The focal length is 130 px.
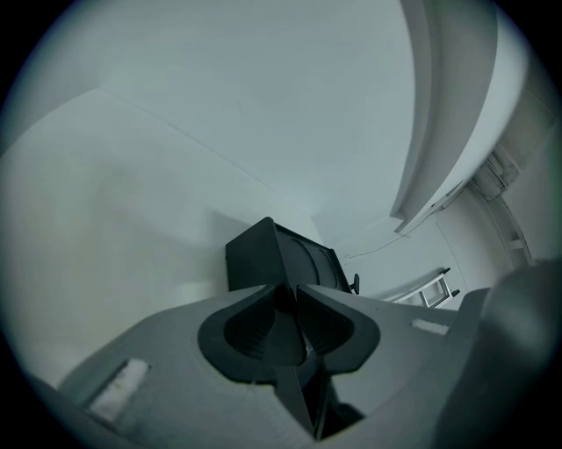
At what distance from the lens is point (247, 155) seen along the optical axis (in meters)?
0.267

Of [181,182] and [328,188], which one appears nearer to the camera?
[181,182]

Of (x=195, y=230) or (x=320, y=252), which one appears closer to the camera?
(x=195, y=230)

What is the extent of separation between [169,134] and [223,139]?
9.8 cm

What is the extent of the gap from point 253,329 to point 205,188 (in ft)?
0.587

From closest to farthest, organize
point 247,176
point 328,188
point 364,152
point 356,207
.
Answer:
point 247,176 → point 364,152 → point 328,188 → point 356,207

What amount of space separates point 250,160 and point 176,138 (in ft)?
0.510

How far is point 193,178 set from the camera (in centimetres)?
16.1

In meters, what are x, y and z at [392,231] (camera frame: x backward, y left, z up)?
(-1.464, -1.472, -0.125)

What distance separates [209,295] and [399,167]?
0.793m

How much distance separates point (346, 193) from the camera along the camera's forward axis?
0.536 m

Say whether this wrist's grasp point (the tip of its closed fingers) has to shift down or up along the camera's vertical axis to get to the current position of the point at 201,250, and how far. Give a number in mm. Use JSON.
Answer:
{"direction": "up", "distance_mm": 24}

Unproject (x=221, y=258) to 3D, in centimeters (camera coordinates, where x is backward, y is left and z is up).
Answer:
(-14.4, 6.9, -4.2)

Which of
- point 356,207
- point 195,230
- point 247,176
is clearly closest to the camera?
point 195,230

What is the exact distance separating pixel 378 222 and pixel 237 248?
1.494 meters

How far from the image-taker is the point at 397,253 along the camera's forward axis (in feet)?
4.815

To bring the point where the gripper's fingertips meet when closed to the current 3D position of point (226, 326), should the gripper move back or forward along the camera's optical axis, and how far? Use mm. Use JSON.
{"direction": "back", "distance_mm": 60}

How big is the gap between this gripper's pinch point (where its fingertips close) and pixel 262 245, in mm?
42

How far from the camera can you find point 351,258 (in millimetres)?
1755

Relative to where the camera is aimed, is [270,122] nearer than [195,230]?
No

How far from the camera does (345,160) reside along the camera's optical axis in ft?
1.209

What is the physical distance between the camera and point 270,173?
1.089 feet

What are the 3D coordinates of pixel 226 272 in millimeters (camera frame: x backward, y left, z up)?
(-138, 62, -56)

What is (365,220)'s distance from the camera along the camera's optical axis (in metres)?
0.979

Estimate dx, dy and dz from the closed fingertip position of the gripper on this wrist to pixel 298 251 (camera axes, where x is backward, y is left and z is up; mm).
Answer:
(-44, -12, 19)

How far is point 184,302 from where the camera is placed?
0.088 m

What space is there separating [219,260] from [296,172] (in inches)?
11.99
